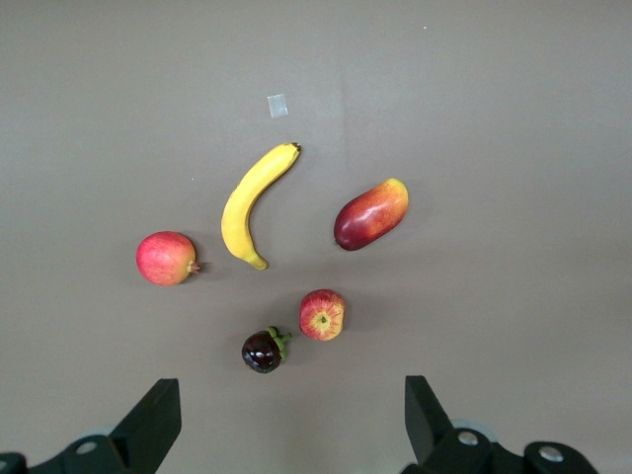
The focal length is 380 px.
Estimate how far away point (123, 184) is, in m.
0.560
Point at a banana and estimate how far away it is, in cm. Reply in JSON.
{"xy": [281, 157], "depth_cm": 52.1}
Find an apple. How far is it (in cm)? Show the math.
Position in the image: (321, 315)
Edges: (318, 339), (325, 290)
Apparent span = sqrt((325 - 318)**2 + (339 - 290)**2) = 49 px
Physical span ~ 6.8 cm
Distance from the camera = focal length * physical span / apparent span = 380 * 6.8 / 49 = 52.7 cm
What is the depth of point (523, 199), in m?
0.557
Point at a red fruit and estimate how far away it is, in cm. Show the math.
Position in the image: (165, 256)
Edges: (154, 234), (178, 283)
Apparent span = sqrt((178 - 154)**2 + (283 - 234)**2) = 55 px
Physical span ~ 7.5 cm
Distance from the camera = focal length * physical span / apparent span = 380 * 7.5 / 55 = 51.8 cm
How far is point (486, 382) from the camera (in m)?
0.608
